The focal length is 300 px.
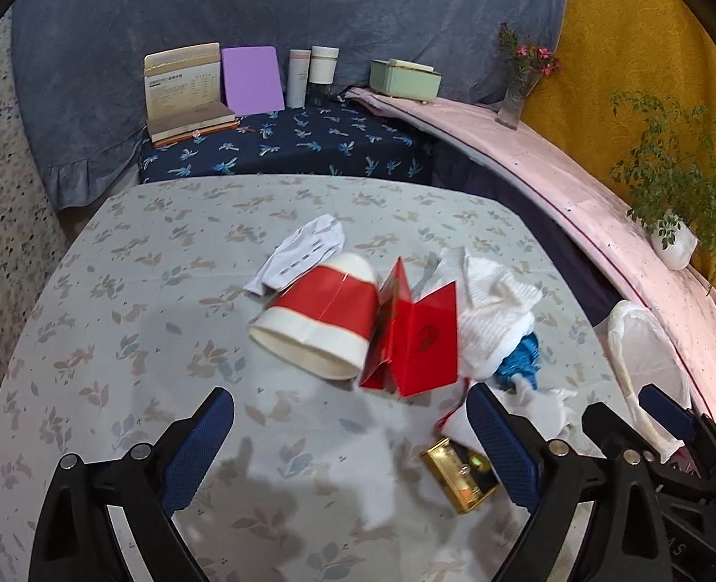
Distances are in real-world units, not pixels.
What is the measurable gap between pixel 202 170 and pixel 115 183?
1.313 ft

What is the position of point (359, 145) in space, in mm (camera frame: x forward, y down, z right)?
(618, -328, 6)

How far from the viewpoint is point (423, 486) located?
16.5 cm

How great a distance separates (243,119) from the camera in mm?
645

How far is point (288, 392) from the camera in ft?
0.644

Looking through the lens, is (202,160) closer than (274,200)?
No

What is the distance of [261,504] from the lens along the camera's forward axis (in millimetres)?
142

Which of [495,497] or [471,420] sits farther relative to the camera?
[495,497]

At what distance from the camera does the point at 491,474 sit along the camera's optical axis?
0.534 ft

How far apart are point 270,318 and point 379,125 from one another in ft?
2.461

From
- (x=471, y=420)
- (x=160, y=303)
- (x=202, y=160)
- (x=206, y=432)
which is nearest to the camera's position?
(x=206, y=432)

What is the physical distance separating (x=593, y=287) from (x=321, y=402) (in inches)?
25.09

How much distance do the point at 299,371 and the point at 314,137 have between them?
567 mm

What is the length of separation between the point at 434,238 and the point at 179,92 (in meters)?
0.733

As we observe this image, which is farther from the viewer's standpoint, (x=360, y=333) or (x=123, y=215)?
(x=123, y=215)

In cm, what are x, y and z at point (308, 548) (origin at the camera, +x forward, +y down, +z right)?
(12.9, 15.4, -2.8)

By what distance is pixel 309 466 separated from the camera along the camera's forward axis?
0.166 meters

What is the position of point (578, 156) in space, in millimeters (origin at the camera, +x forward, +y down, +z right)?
(859, -538, 880)

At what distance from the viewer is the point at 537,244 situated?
0.403 m

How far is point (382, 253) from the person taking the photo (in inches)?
12.29

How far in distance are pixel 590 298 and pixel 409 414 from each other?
0.600 metres

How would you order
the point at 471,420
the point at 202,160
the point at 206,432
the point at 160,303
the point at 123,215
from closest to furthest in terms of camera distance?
the point at 206,432
the point at 471,420
the point at 160,303
the point at 123,215
the point at 202,160

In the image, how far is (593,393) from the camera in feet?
0.748
